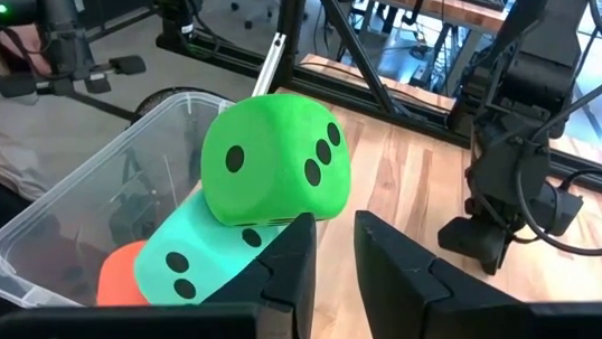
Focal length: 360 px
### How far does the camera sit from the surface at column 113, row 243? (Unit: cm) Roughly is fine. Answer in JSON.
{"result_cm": 35}

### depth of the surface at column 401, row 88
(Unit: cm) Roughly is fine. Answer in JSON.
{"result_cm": 80}

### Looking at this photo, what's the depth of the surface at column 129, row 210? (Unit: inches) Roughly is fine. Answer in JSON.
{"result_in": 14}

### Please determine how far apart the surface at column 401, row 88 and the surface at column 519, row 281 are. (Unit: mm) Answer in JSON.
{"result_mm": 469}

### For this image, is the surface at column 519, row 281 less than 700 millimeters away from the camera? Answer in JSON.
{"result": true}

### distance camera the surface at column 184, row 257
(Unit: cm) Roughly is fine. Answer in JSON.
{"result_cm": 24}

